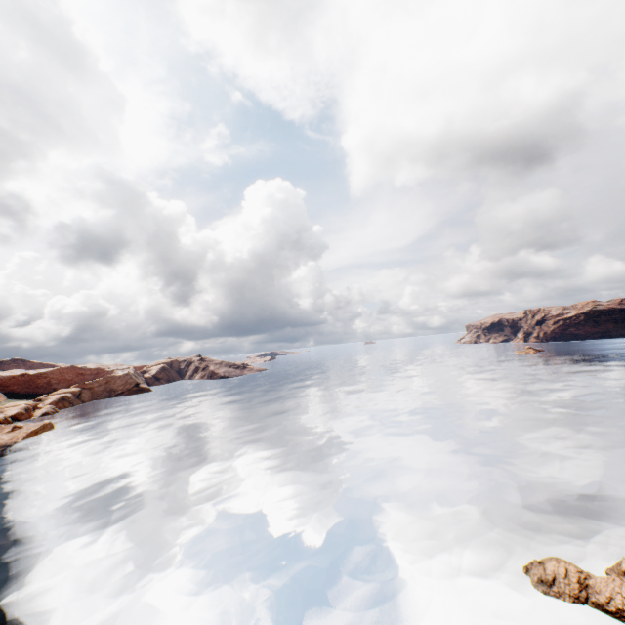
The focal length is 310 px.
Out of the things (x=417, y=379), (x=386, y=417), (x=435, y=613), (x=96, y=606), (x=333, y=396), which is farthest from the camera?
(x=417, y=379)

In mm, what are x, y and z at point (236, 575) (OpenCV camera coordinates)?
(-3989, 13870, 16469)

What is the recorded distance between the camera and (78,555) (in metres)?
19.8

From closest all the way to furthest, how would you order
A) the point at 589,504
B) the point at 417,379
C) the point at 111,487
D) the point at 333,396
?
the point at 589,504
the point at 111,487
the point at 333,396
the point at 417,379

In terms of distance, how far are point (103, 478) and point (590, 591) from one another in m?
38.9

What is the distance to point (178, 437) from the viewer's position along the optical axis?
4484 cm

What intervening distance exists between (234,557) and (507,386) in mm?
54573

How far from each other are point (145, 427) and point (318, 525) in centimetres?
4513

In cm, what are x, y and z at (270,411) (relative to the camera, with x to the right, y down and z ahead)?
(-759, 1771, 5584)

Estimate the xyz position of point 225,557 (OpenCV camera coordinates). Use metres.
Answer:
(-5.05, 14.14, 18.06)

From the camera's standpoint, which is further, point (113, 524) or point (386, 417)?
point (386, 417)

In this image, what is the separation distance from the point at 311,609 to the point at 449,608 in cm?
597

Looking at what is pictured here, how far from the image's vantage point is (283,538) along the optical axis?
19.2 metres

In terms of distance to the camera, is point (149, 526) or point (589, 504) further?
point (149, 526)

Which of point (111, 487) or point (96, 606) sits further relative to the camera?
point (111, 487)

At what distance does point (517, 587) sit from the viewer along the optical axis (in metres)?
14.0

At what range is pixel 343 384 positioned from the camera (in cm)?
7831

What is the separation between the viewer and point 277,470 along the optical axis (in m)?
29.7

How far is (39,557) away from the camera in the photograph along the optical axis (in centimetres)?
2000

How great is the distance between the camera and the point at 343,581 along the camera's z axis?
1536 centimetres

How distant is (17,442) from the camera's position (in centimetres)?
5238

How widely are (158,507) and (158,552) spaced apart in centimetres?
641

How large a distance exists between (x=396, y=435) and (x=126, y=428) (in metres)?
46.6
